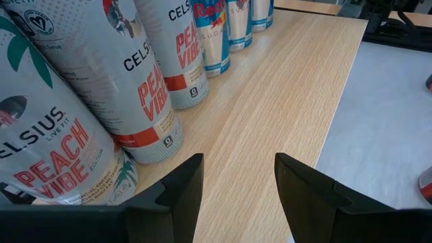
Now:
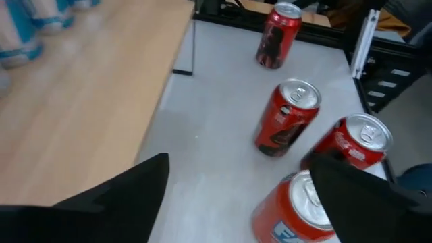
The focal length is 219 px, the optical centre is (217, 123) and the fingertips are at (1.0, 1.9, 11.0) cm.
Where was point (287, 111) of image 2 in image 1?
out of view
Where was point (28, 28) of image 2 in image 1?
[226, 47]
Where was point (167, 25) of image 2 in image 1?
[338, 45]
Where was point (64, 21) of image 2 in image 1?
[247, 41]
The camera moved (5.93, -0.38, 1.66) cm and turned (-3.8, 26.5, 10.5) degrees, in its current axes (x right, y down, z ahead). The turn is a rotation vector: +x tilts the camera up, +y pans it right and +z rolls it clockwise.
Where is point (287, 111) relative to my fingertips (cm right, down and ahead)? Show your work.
Same point in image 1: out of view, so can't triangulate
Depth by eye: about 26.8 cm
Right of the camera = (x - centre x) * depth / focal length = (287 - 217) * 26.8 / 219 = 8.6 cm
Down from the camera = (y - centre y) * depth / focal length = (111 - 123) * 26.8 / 219 = -1.5 cm
Offset = (right, down, depth) - fingertips = (8.6, -1.5, 26.8) - (1.0, 1.9, 11.0) = (7.6, -3.4, 15.8) cm
Between the fingers? no
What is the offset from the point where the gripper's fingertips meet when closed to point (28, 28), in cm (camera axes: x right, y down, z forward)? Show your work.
Same point in image 1: (226, 47)
Lens distortion: small
Corrected for the turn = (226, 47) rotated by (3.8, -26.5, -10.5) degrees = (100, 30)
Parallax in x = 100 - 28 = 72 px
Pixels from centre = 100 - 217 = -117 px
Depth = (focal length * move right - pixels from centre * move ahead) / parallax = (219 * 5.93 - (-117) * 1.66) / 72 = (1298.67 - (-194.22)) / 72 = 1492.89 / 72 = 20.7 cm
Right of the camera: about -18.1 cm
Down from the camera: about -9.1 cm
Offset = (right, down, depth) - fingertips = (-18.1, -9.1, 20.7) - (1.0, 1.9, 11.0) = (-19.1, -11.0, 9.7) cm
Between the fingers? no
